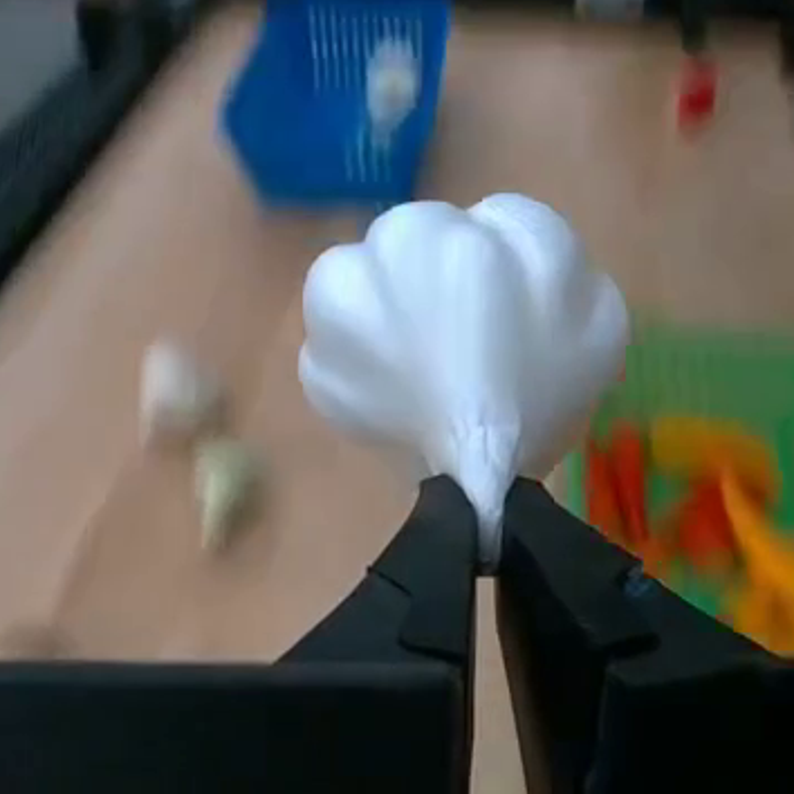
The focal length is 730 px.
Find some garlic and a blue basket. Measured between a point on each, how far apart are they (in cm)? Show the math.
Garlic: at (178, 386), depth ≈ 31.2 cm
Blue basket: at (328, 45), depth ≈ 47.7 cm
Gap in the image plane ≈ 23.1 cm
Depth gap = 47.7 - 31.2 = 16.5 cm
Total distance = sqrt(gap in the image plane^2 + depth gap^2) = sqrt(23.1^2 + 16.5^2) = 28.4 cm
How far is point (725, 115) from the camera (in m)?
0.46
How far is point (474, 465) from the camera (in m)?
0.10
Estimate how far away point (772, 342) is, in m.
0.28
